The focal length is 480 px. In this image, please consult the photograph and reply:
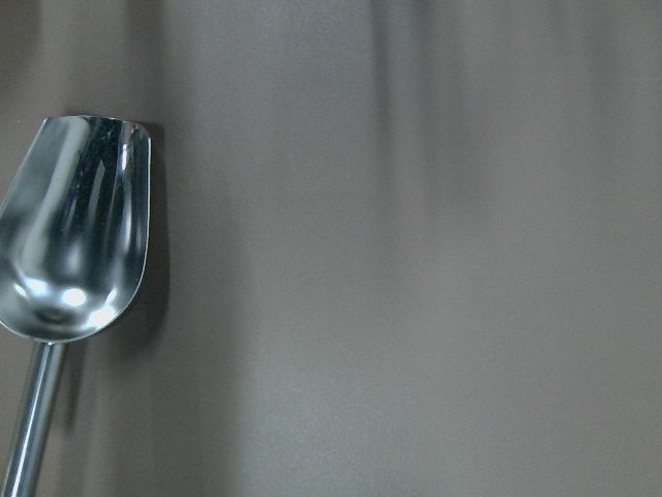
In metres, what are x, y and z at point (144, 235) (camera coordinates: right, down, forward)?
(-0.119, -0.007, 0.302)

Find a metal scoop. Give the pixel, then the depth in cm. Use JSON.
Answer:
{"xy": [77, 243], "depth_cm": 29.0}

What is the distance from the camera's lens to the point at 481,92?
0.322m

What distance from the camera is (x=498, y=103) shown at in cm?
32.2

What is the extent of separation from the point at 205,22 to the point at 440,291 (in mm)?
240

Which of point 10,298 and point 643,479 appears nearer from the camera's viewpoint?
point 10,298

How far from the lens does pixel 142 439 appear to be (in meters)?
0.327

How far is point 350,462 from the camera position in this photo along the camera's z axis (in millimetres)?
328

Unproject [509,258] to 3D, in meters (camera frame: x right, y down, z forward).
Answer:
(0.120, 0.008, 0.325)

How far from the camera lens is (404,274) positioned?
32.5cm

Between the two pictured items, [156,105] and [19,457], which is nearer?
[19,457]

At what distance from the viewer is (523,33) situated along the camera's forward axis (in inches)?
12.64

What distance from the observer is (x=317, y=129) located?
1.057ft

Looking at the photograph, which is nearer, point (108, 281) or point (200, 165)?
point (108, 281)

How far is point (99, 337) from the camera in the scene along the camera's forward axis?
325 mm

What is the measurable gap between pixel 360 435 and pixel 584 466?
0.157 m

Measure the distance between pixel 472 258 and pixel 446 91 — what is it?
0.373ft

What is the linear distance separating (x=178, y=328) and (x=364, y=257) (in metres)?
0.136
